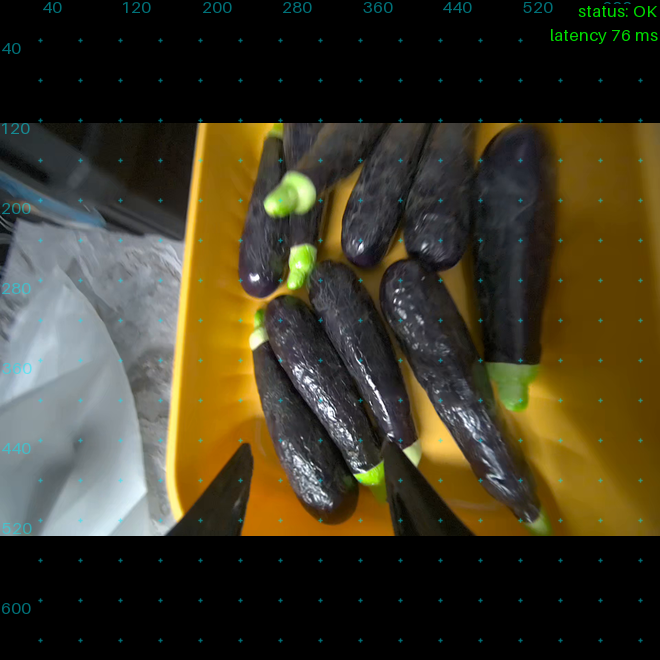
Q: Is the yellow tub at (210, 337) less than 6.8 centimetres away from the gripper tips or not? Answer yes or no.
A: no
